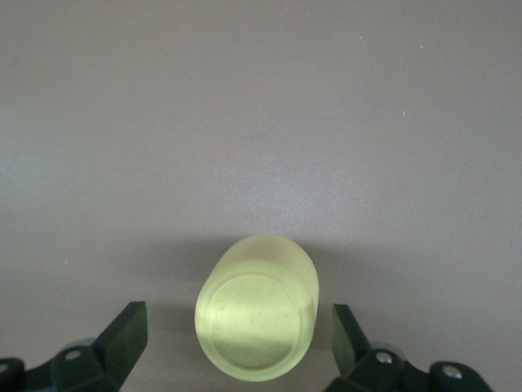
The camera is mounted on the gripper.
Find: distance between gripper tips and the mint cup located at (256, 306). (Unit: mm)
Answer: The gap from the gripper tips to the mint cup located at (256, 306) is around 24 mm.
